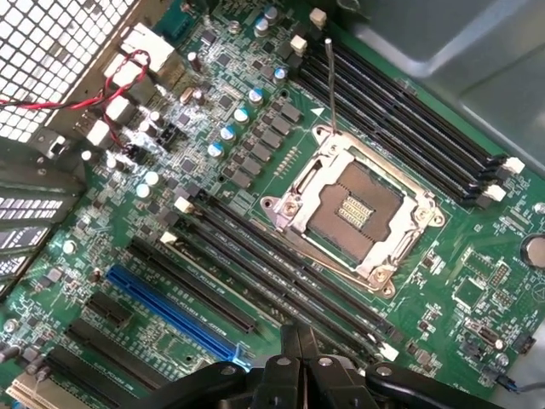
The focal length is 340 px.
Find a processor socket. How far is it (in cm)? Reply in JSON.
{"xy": [352, 213], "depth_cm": 21.2}
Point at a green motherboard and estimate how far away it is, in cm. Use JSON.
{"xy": [464, 274], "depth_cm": 21.6}
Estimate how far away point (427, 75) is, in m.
0.207
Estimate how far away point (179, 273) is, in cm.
20.0
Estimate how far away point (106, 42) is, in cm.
17.1
